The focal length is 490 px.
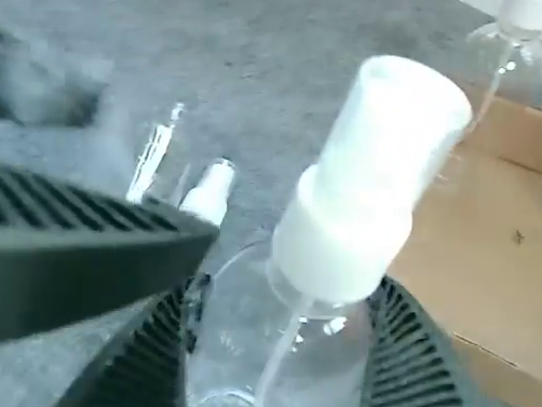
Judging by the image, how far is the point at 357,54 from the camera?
0.353 meters

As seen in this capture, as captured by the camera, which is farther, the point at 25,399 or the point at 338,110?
the point at 338,110

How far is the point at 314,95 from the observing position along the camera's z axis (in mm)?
325

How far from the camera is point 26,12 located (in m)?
0.364

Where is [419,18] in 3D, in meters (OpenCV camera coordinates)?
(0.120, -0.150, 0.386)

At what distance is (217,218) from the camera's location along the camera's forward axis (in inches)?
9.65

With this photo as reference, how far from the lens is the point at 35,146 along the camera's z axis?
0.943 feet

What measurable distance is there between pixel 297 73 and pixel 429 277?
17.0 cm

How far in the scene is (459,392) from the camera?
0.276ft

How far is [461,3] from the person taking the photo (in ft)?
1.325

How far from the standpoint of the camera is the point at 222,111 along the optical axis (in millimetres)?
311

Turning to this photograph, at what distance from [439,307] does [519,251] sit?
6.1cm

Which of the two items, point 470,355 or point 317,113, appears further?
point 317,113

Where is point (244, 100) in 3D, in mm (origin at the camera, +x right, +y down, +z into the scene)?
(-17, -67, 318)

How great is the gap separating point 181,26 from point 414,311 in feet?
1.037

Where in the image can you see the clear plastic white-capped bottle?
[360,191]

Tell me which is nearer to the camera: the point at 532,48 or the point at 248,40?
the point at 532,48

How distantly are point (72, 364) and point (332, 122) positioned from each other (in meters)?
0.197
